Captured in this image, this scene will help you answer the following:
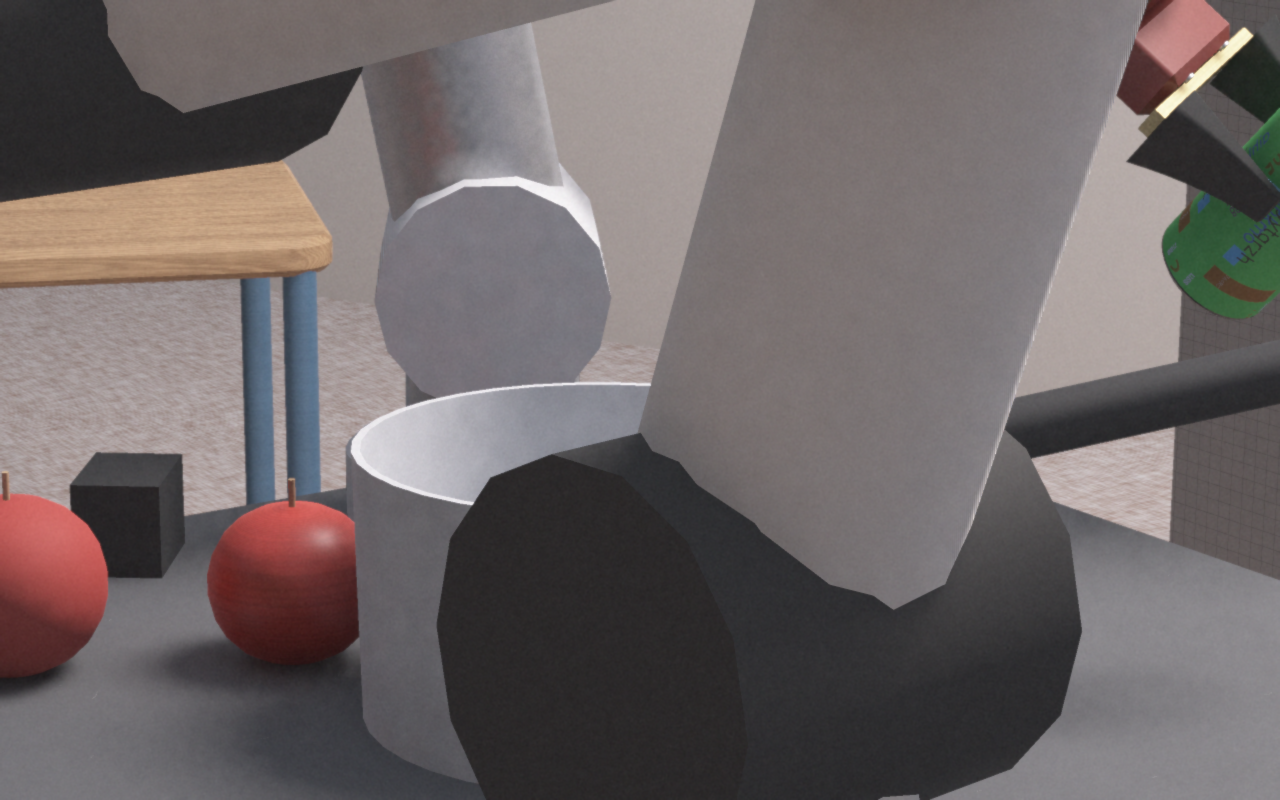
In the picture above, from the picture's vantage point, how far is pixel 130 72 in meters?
0.716

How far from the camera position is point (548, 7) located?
2.219 ft

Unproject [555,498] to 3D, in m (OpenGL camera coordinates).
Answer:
(-0.018, -0.021, -0.685)

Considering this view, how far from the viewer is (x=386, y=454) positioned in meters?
1.115

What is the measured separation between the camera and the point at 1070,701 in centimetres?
111.5

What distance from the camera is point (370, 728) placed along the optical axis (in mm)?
1079

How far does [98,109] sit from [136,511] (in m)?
0.540

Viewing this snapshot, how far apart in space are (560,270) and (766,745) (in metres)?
0.610

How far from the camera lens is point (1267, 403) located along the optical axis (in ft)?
3.628

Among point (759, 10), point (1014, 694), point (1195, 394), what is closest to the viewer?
point (759, 10)

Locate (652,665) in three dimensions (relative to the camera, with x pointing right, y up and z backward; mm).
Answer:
(3, -56, -671)

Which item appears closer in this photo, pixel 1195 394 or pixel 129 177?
pixel 129 177

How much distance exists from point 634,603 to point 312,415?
6.444 feet

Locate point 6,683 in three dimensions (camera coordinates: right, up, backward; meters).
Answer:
(-0.224, -0.100, -1.127)

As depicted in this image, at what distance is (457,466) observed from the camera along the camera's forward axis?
3.768 feet

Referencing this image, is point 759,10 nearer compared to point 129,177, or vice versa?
point 759,10

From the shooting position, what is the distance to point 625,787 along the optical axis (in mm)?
684

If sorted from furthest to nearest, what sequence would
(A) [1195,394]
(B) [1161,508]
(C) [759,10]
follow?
(B) [1161,508] → (A) [1195,394] → (C) [759,10]

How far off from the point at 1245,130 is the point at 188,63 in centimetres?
170.7

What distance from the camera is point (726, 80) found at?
403.7cm

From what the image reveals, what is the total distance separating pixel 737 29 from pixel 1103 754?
3005 mm

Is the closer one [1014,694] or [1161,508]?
[1014,694]

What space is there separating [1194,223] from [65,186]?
0.688 m
